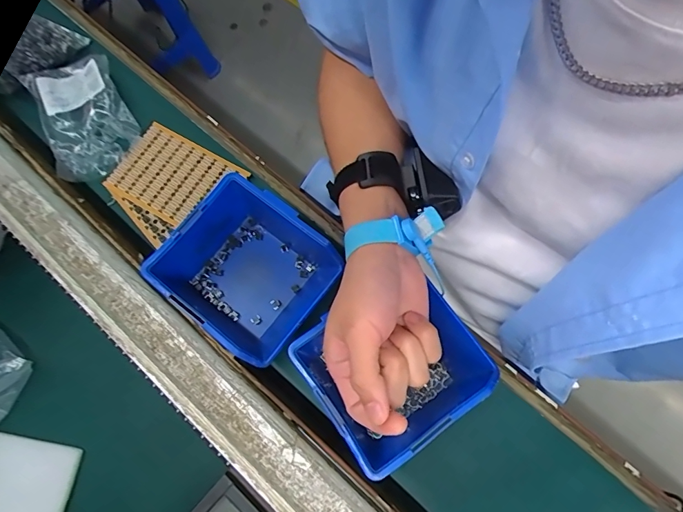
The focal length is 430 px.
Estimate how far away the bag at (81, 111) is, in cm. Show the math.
Opposite edges: (60, 67), (103, 177)
True span ≈ 13.1 cm
Span in pixels = √((103 − 60)² + (177 − 67)²) = 118 px
Depth = focal length × true span / span in pixels = 430 × 13.1 / 118 = 47.7 cm
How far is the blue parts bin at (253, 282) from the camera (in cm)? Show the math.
Opposite edges: (186, 217), (306, 318)
True span ≈ 14.2 cm
Span in pixels = √((306 − 186)² + (318 − 217)²) = 157 px
Depth = focal length × true span / span in pixels = 430 × 14.2 / 157 = 38.9 cm
